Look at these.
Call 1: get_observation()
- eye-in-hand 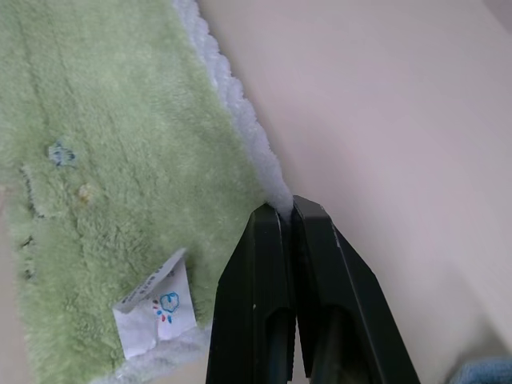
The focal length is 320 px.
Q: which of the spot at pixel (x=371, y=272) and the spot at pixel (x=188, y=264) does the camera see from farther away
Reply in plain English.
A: The spot at pixel (x=188, y=264) sits farther back.
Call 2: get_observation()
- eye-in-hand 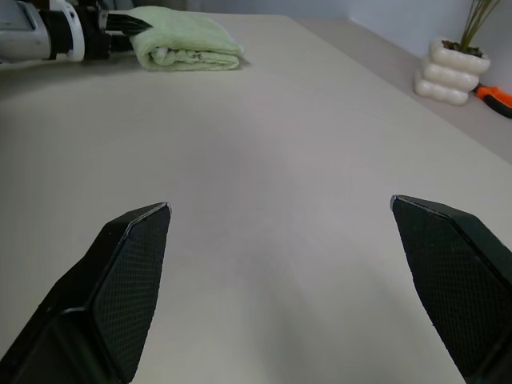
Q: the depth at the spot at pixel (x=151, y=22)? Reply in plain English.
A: Estimated at 17.8 inches.
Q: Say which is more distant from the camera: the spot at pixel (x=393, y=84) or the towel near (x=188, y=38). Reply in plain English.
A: That would be the spot at pixel (x=393, y=84).
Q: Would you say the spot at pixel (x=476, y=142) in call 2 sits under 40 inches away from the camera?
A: yes
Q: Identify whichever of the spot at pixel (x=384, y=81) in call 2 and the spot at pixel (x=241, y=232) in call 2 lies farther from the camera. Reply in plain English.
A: The spot at pixel (x=384, y=81) in call 2 is more distant.
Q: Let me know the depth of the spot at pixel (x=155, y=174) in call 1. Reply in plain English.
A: I'd say 4.7 inches.
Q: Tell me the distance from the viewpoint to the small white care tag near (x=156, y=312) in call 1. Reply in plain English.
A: Roughly 4.1 inches from the viewpoint.
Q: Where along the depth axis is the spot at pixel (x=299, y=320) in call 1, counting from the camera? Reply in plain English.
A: Approximately 2.6 inches.
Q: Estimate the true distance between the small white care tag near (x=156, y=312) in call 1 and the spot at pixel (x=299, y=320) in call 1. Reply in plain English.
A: It's about 2.3 inches.
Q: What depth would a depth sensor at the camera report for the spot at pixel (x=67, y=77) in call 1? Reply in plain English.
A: Maybe 5.2 inches.
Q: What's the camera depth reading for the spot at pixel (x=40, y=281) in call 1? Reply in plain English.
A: Approximately 4.3 inches.
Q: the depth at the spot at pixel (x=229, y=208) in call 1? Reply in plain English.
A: About 4.4 inches.
